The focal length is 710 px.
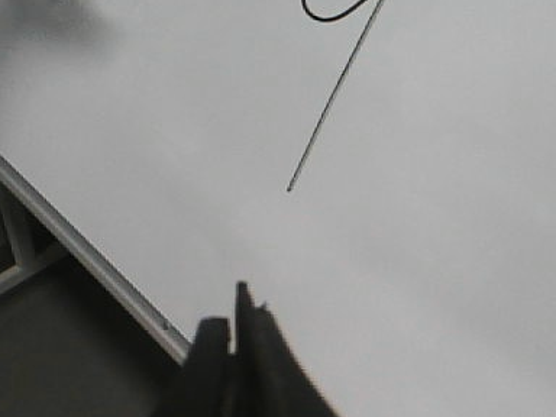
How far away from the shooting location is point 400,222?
406 mm

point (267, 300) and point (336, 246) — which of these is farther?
point (267, 300)

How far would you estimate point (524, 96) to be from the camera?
0.364 m

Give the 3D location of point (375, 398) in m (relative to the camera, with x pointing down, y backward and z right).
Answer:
(0.109, -0.422, 0.056)

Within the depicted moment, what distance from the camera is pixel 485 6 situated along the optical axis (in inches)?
14.64

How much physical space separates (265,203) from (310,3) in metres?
0.127

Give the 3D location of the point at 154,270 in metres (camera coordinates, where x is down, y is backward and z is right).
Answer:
(0.045, -0.515, -0.090)

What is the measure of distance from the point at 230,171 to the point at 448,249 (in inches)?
5.99

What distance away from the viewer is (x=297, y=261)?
0.446 metres

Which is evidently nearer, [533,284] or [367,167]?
[533,284]

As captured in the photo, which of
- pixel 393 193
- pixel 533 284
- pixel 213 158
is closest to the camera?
pixel 533 284

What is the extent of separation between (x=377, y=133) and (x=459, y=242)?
0.076m

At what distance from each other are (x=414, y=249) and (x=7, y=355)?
3.612 feet

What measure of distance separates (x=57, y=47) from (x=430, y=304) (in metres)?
0.355

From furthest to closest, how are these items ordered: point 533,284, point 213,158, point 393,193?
point 213,158 > point 393,193 > point 533,284

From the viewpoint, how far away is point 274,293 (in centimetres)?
45.7

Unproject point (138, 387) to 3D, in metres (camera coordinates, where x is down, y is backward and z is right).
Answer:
(0.320, -1.285, -0.251)

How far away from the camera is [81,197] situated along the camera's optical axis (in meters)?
0.554

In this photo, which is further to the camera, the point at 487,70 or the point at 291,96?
the point at 291,96

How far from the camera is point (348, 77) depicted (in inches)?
16.45

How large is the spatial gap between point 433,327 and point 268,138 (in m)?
0.151

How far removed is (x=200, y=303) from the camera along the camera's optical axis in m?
0.492

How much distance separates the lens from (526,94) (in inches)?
14.33
